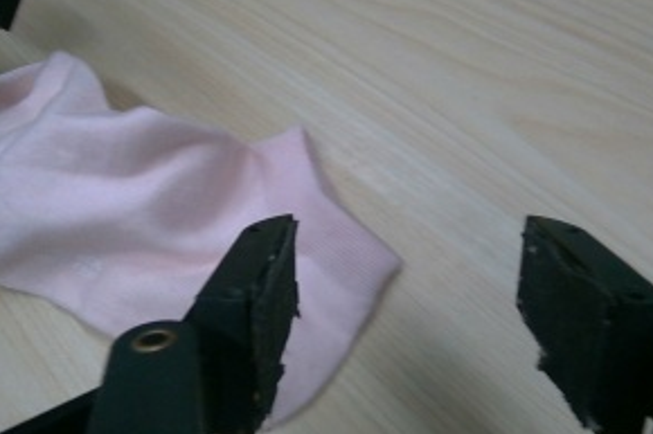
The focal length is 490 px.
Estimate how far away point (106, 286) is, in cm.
15.1
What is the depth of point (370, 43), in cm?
19.9
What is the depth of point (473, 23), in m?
0.199
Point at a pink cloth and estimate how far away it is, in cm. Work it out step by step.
Position in the image: (106, 199)
Opposite edges: (105, 331), (208, 129)
Size in the image = √((208 - 105)² + (331 - 129)²) = 227 px
Actual size ≈ 7.1 cm
Depth = focal length · actual size / size in the image = 490 · 7.1 / 227 = 15.3 cm
